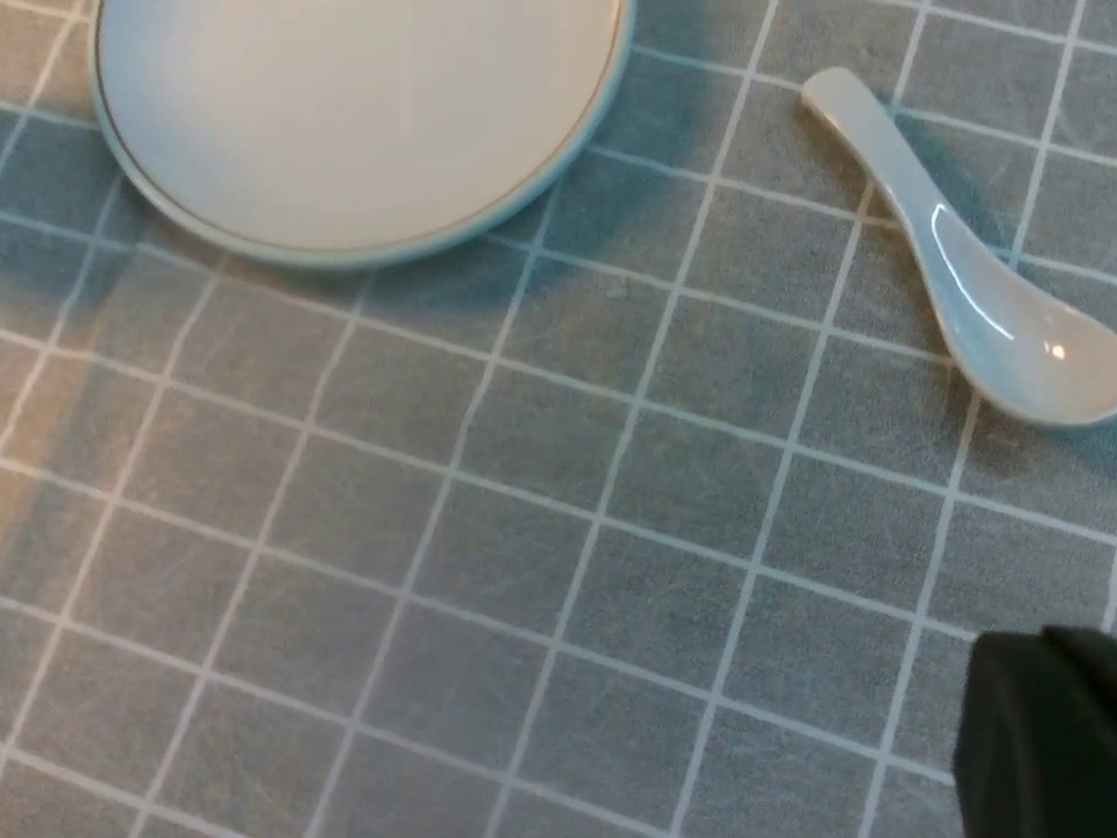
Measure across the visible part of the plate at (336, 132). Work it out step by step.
Physical span ≈ 16.1 cm
Edge pixels: (104, 133), (591, 133)
Span in the image = 591 − 104 = 487 px
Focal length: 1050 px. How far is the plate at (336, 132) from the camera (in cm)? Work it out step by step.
Depth = focal length × physical span ÷ span in the image = 1050 × 16.1 ÷ 487 = 34.7 cm
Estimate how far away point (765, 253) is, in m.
0.34
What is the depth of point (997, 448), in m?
0.31
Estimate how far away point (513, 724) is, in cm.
30.2
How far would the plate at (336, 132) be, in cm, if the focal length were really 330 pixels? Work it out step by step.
Depth = focal length × physical span ÷ span in the image = 330 × 16.1 ÷ 487 = 10.9 cm
